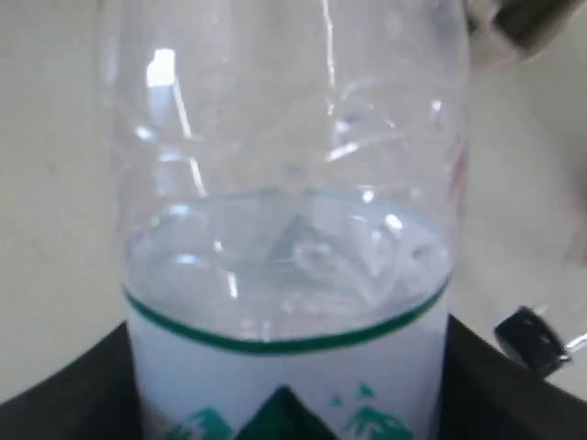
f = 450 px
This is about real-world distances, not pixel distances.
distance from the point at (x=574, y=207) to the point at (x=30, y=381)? A straight line from the point at (x=574, y=207) to the point at (x=30, y=381) would be 30.1 centimeters long.
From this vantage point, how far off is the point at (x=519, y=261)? The z-distance from the camera to the point at (x=519, y=261) is 24.0 centimeters.
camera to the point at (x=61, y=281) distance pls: Along the camera's viewing axis, the point at (x=61, y=281) is 23.8 centimeters out.
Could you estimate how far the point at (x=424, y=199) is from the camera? Judging by eye, the point at (x=424, y=199) is 23.5 centimeters from the camera.
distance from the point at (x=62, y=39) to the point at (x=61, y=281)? The segment joining the point at (x=62, y=39) and the point at (x=61, y=281) has a length of 12.3 centimeters.
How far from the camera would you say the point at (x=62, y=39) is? The z-distance from the camera to the point at (x=62, y=39) is 22.4 centimeters.
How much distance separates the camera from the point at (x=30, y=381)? The point at (x=30, y=381) sits 24.3 centimeters from the camera.
